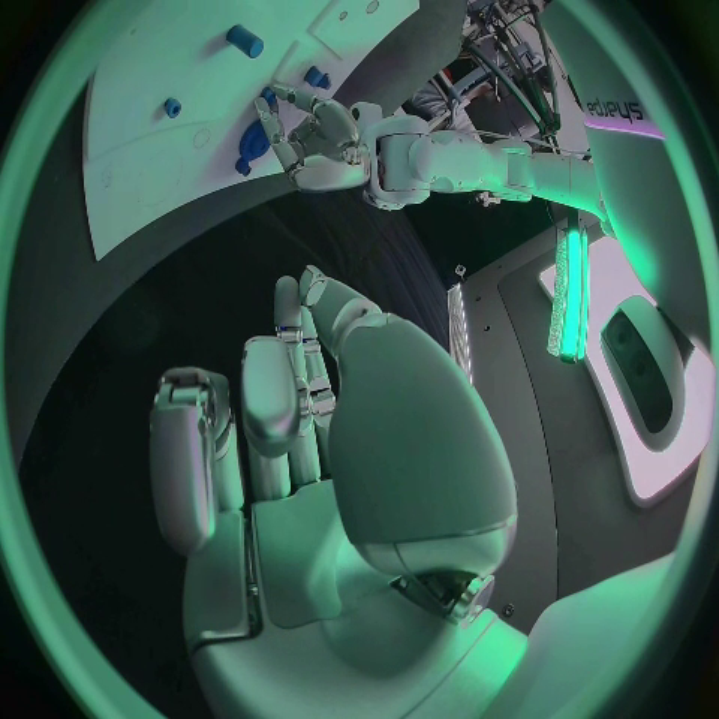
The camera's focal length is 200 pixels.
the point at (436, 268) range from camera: 244 cm
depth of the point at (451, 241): 223 cm
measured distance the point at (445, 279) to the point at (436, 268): 20 cm
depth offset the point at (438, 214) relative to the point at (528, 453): 114 cm
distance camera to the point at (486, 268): 227 cm
